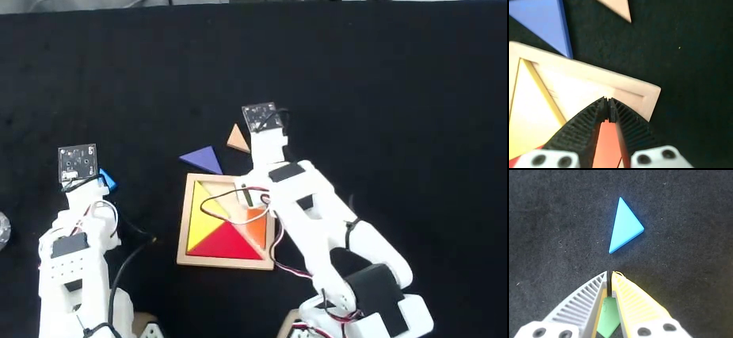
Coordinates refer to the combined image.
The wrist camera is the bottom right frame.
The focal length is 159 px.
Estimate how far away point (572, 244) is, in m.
0.138
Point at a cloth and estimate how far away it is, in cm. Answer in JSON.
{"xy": [551, 212], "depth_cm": 14.2}
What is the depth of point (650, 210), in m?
0.134
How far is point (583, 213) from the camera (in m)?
0.139
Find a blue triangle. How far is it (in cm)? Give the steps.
Location: (624, 226)
Opposite edges: (613, 225), (643, 230)
Apparent span = √((643 − 613)² + (230 − 225)²) = 30 px
Physical span ≈ 2.4 cm
Depth = focal length × physical span / apparent span = 159 × 2.4 / 30 = 12.7 cm
